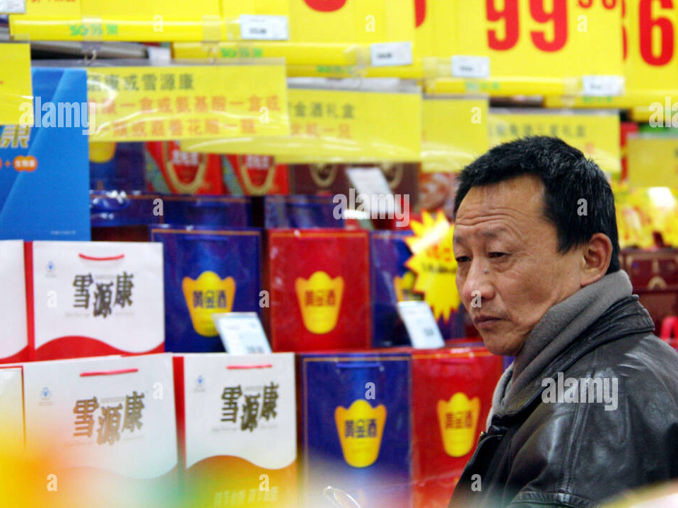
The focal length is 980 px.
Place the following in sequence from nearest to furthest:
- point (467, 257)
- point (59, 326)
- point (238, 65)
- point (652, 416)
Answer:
1. point (652, 416)
2. point (467, 257)
3. point (59, 326)
4. point (238, 65)

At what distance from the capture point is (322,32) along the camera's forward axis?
4.27m

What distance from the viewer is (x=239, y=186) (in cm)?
440

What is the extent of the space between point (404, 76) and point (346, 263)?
3.20 feet

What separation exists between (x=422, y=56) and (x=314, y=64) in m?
0.63

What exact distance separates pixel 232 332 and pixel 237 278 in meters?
0.25

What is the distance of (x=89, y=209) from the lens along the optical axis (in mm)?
3453

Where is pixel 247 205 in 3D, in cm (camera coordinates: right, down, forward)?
(-39, -20, 417)

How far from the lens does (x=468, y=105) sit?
15.9 ft

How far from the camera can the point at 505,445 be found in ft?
5.25

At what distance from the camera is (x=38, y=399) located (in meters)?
3.03

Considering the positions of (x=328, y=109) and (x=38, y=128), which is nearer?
(x=38, y=128)

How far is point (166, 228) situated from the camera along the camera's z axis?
3708 millimetres

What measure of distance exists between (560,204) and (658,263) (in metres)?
4.31

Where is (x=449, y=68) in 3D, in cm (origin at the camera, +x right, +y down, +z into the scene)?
(53, -89, 467)

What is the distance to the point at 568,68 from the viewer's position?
5099mm

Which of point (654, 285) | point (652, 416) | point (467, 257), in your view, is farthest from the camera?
point (654, 285)

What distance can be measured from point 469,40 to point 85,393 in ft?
8.72

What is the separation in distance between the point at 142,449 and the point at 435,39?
247cm

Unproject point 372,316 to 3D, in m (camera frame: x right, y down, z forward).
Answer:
(0.15, 0.27, 4.22)

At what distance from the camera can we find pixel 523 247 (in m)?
1.78

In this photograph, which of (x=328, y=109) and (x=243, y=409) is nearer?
(x=243, y=409)

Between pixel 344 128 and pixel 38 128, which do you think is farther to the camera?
pixel 344 128
